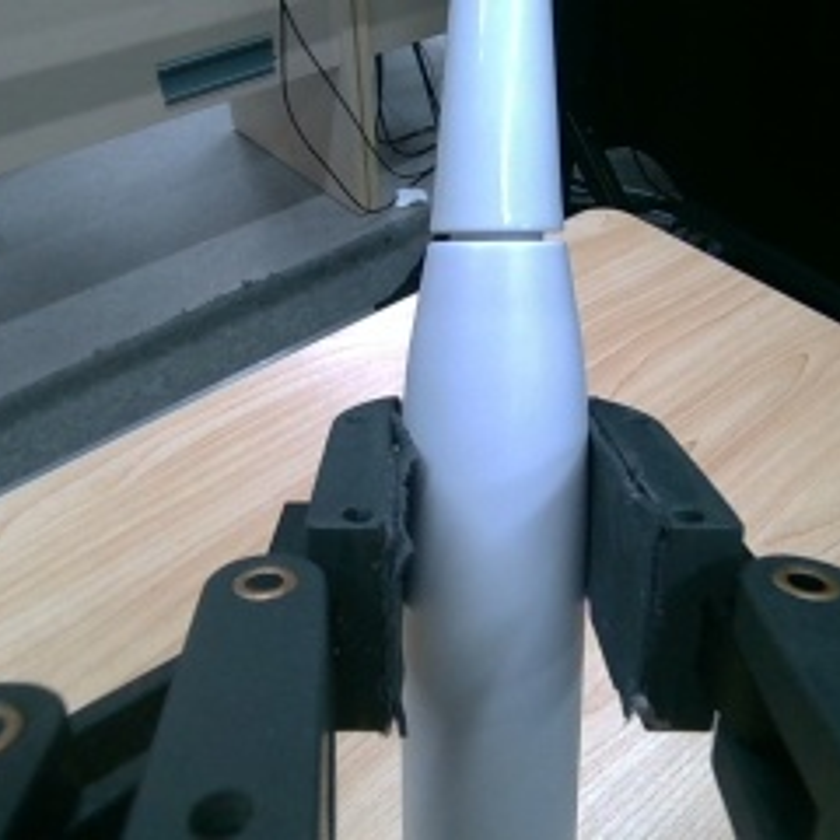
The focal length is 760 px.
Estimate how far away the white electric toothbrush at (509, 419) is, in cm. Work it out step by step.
Real size ≈ 2.2 cm
Edges: (407, 419), (585, 420)
Size in pixels = √((585 - 407)² + (420 - 419)²) = 178 px
Distance = focal length × real size / size in pixels = 760 × 2.2 / 178 = 9.4 cm
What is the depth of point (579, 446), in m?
0.094
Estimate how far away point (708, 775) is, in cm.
25.8
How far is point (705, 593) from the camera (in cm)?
7.6
